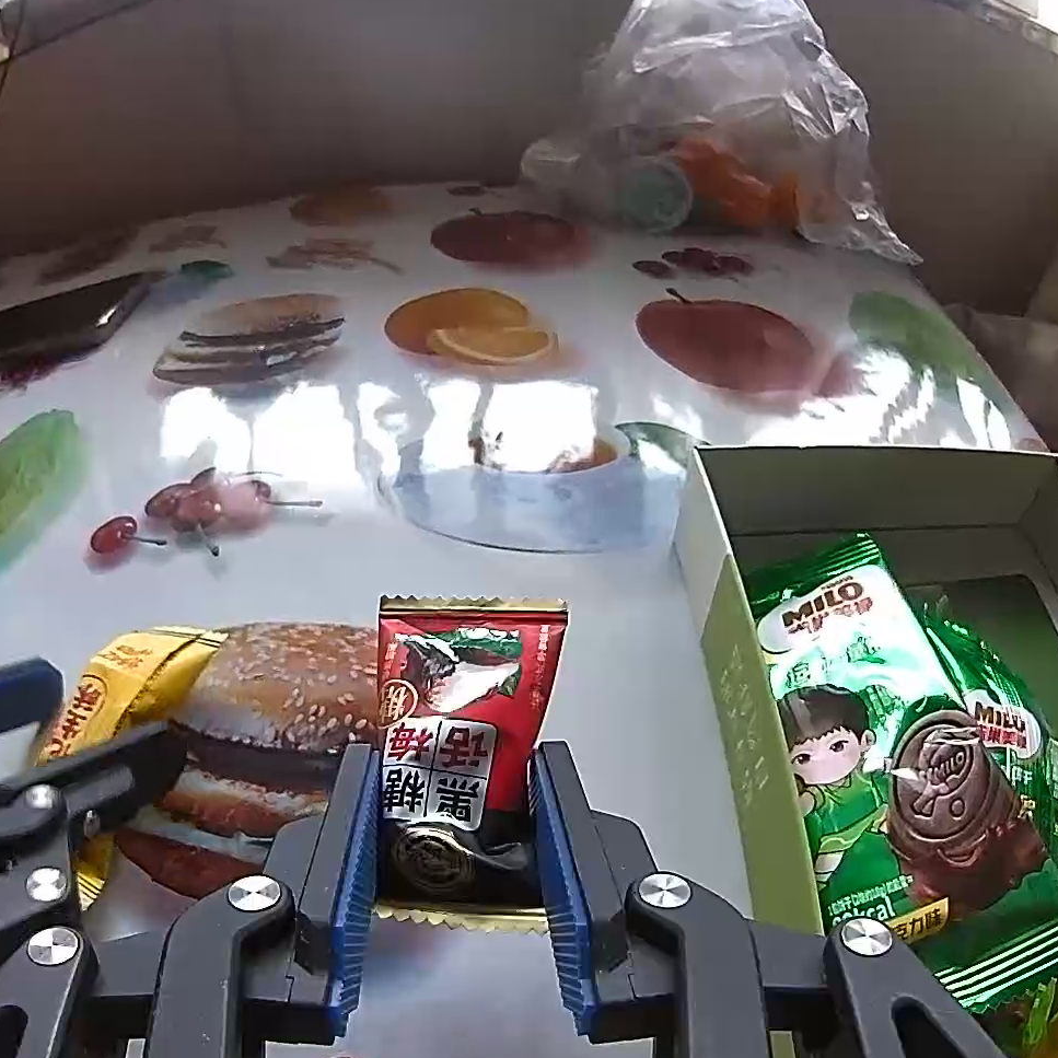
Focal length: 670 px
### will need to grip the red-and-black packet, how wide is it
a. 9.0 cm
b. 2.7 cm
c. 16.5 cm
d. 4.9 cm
b. 2.7 cm

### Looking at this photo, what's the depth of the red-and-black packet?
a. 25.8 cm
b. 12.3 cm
b. 12.3 cm

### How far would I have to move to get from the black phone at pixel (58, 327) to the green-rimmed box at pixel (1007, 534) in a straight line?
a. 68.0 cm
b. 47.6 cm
b. 47.6 cm

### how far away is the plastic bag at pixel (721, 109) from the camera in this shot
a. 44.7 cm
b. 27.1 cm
b. 27.1 cm

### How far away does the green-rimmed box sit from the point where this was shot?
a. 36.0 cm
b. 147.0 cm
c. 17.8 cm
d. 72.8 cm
c. 17.8 cm

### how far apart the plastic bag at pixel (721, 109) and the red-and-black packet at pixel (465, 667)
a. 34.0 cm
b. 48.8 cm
a. 34.0 cm

